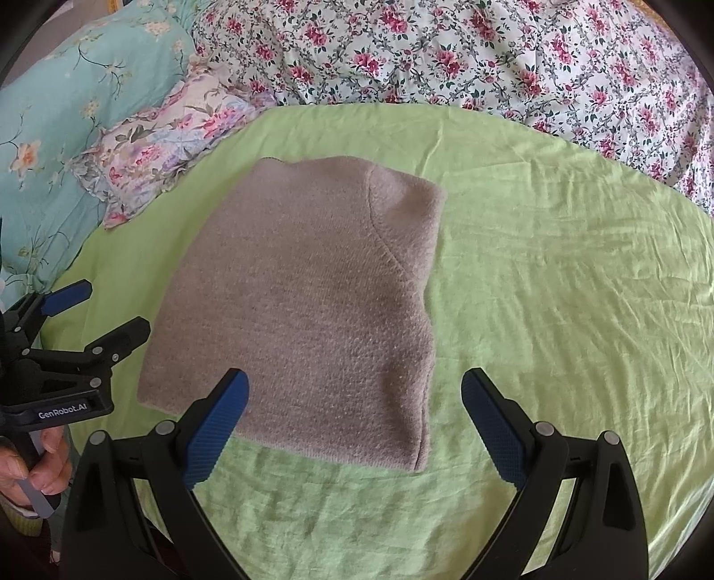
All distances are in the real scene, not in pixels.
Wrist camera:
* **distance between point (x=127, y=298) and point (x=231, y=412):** 34 cm
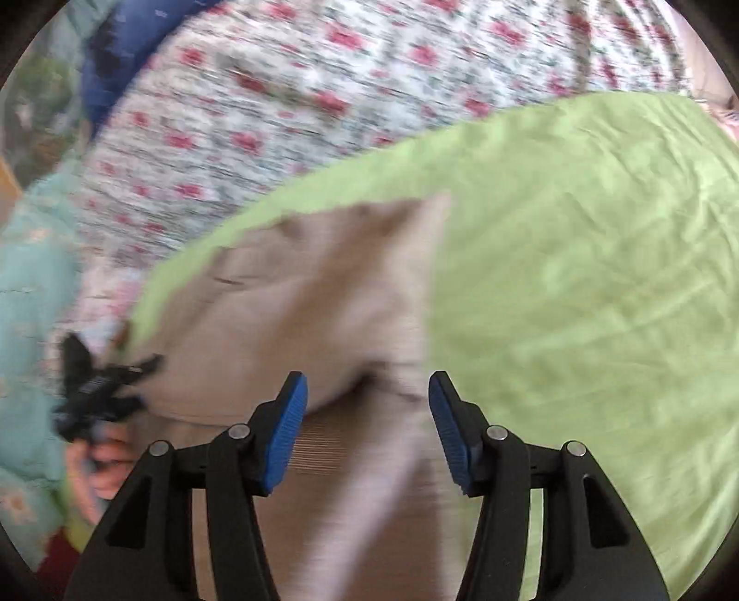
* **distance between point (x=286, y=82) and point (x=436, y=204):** 25 cm
